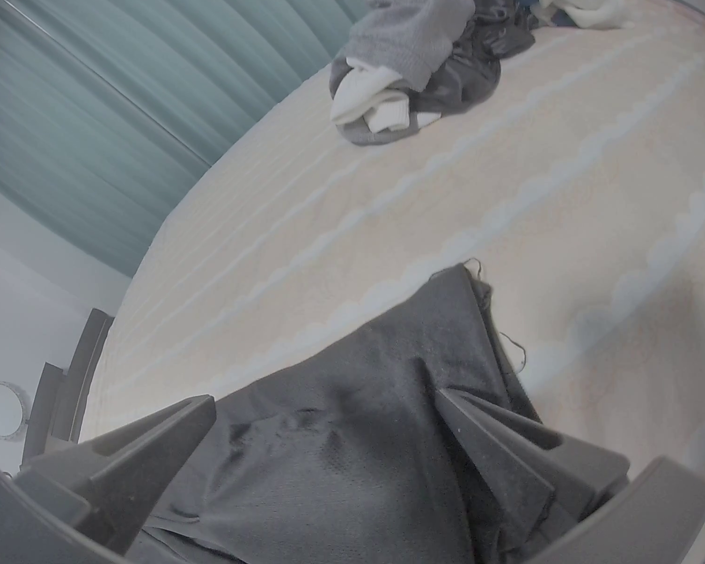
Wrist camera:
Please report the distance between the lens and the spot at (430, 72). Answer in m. 0.165
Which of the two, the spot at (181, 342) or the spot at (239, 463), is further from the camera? spot at (181, 342)
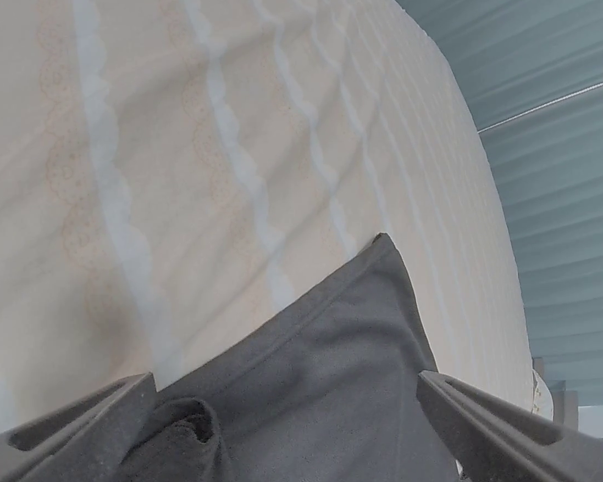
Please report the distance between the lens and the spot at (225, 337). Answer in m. 0.136
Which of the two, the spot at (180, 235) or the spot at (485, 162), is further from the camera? spot at (485, 162)
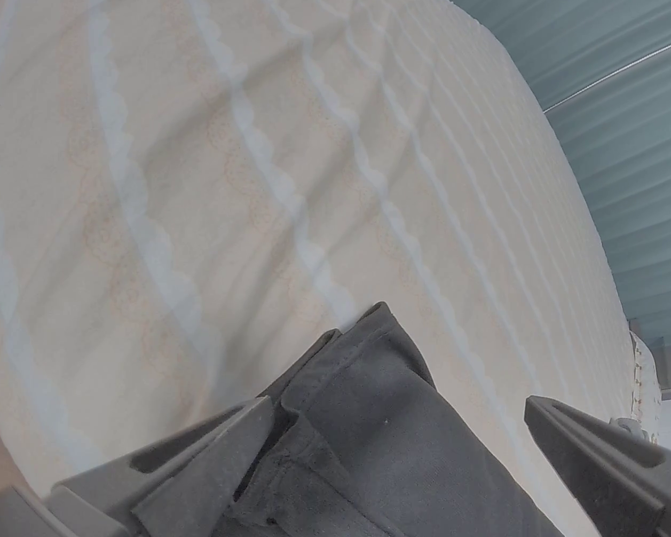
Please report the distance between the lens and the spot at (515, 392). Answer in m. 0.231
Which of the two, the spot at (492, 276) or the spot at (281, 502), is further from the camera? spot at (492, 276)
